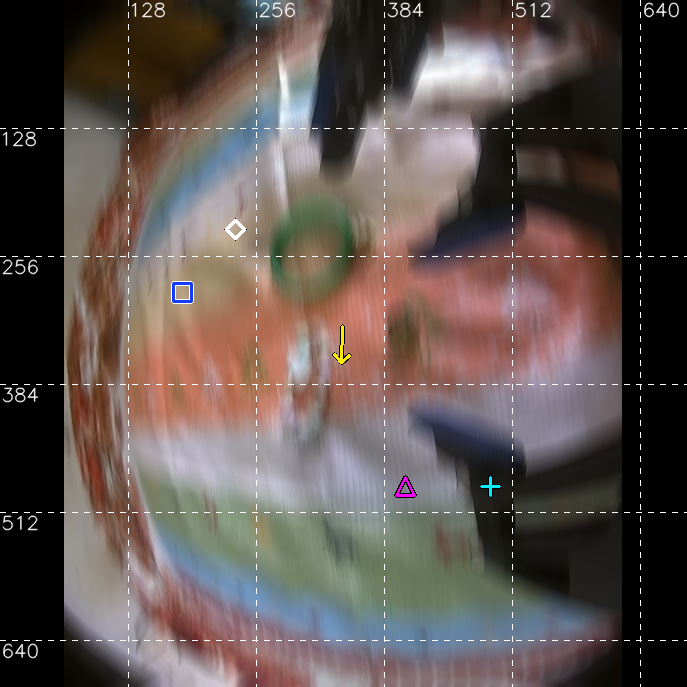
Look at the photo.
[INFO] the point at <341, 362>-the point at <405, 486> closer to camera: The point at <405, 486>
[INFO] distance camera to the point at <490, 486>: 6 centimeters
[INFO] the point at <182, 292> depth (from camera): 27 centimeters
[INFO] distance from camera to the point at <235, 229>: 24 centimeters
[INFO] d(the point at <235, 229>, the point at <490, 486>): 28 centimeters
